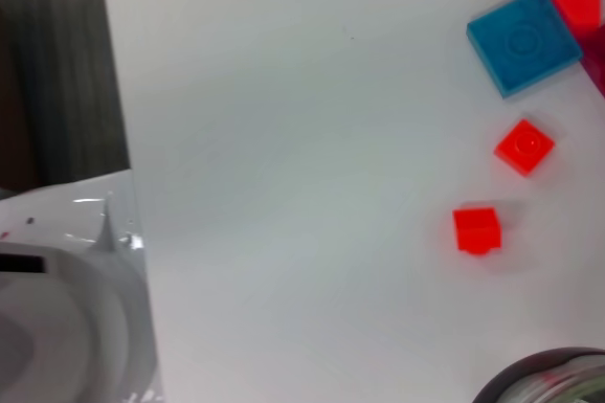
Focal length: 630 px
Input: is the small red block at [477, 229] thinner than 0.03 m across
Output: yes
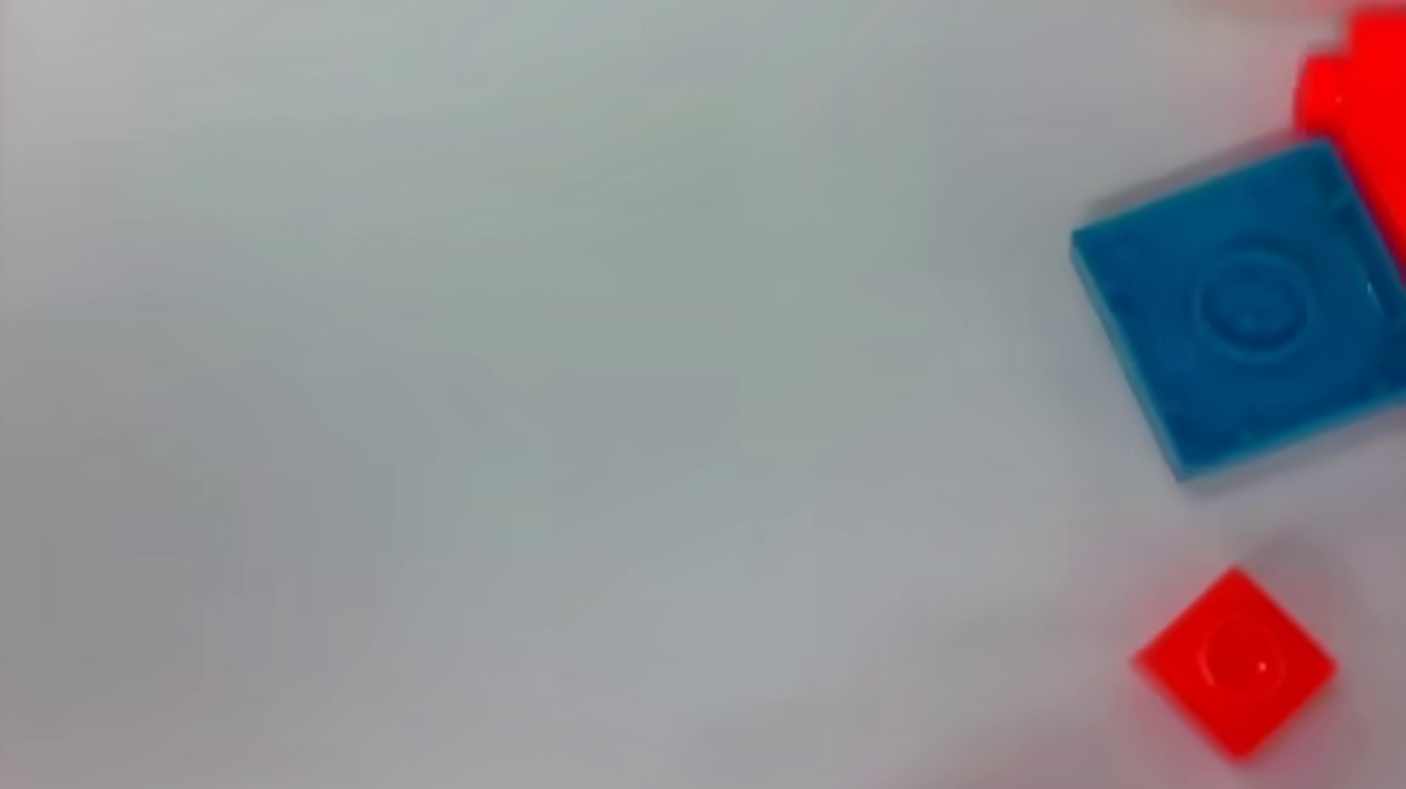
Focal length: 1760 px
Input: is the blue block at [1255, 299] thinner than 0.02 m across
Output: no
